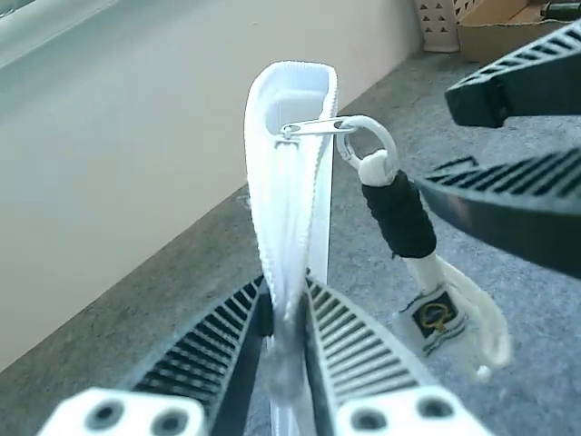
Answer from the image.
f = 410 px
(1) Compare the depth of the surface at (247, 314) and the surface at (70, 366); which is closer to the camera?
Solution: surface at (247, 314)
(2) Could you check which is nearer to the camera, the surface at (72, 45) or the surface at (313, 312)?
Solution: surface at (313, 312)
(3) From the camera, how far is the surface at (341, 203) (millimetres)?
Solution: 448
(4) Tell me: the surface at (6, 291) or the surface at (324, 393), which is nearer the camera?
Solution: surface at (324, 393)
(5) Now find how far the surface at (313, 312) is from the surface at (324, 393). Report lengths in millimetres.
Solution: 29
